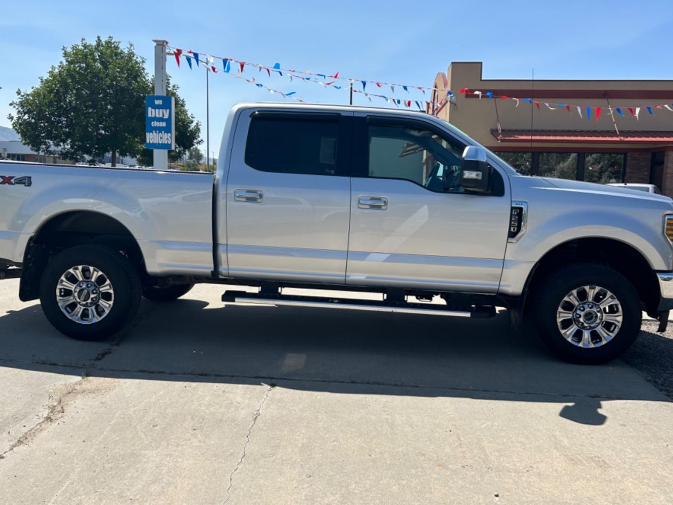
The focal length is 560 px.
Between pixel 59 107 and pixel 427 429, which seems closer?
pixel 427 429

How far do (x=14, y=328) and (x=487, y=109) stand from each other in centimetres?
1738

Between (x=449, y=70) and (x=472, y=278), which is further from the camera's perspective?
(x=449, y=70)

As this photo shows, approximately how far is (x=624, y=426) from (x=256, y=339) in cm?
321

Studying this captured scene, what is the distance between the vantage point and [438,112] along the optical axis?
74.2ft

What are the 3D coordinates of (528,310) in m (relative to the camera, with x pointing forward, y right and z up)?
(5.27, 1.77, -0.53)

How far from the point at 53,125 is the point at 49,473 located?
1231 inches

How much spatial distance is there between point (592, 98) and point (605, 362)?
1694 cm

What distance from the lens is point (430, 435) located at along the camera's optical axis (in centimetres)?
362

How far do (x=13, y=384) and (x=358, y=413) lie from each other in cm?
260

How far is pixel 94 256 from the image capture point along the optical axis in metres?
5.08

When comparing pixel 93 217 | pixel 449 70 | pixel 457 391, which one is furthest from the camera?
pixel 449 70

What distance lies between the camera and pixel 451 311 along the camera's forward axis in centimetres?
504

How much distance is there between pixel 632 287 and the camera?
4.96 meters

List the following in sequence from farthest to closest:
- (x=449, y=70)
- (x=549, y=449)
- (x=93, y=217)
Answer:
(x=449, y=70) > (x=93, y=217) > (x=549, y=449)

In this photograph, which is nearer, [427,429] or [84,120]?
[427,429]

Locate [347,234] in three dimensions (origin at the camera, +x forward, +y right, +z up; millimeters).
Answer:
(4972, 92, 155)

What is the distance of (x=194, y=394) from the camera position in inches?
162

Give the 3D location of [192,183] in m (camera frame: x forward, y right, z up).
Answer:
(4.99, -1.29, 0.62)

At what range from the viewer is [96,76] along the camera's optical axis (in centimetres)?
2981

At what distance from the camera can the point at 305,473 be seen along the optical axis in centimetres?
312

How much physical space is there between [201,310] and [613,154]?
18114 millimetres

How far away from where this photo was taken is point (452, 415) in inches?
155
